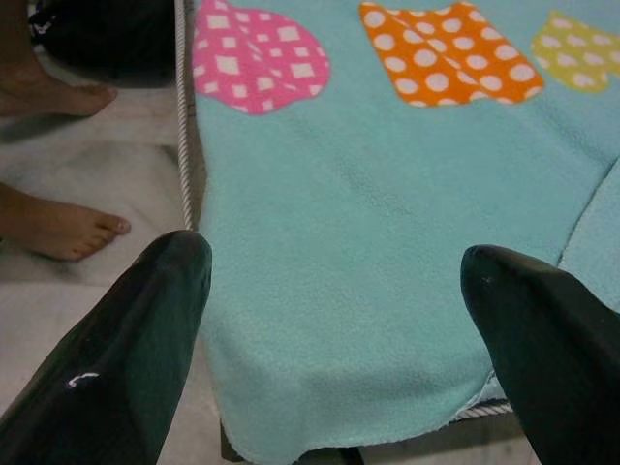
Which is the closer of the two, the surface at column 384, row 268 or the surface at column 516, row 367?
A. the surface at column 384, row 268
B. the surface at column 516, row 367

B

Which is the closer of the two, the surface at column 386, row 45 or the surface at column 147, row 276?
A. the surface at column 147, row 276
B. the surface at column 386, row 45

A

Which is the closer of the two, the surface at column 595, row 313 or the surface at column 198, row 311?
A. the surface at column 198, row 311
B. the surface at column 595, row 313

B

